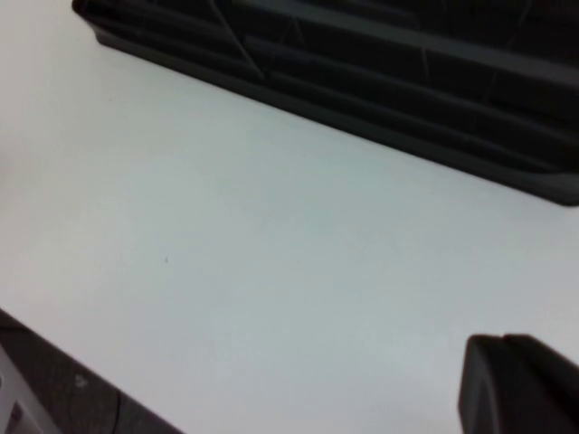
pixel 46,37 further from lens than pixel 415,194
(Y/N) Y.
pixel 114,193 further from lens than pixel 570,288
(Y/N) Y.
How far off is pixel 357,57 from whoever took this picture? 12.2 inches.
camera to the black rack at 379,82 distance pls 12.5 inches.
depth from camera for pixel 376,185 14.0 inches.
Quick one: depth of pixel 455,302? 12.9 inches.
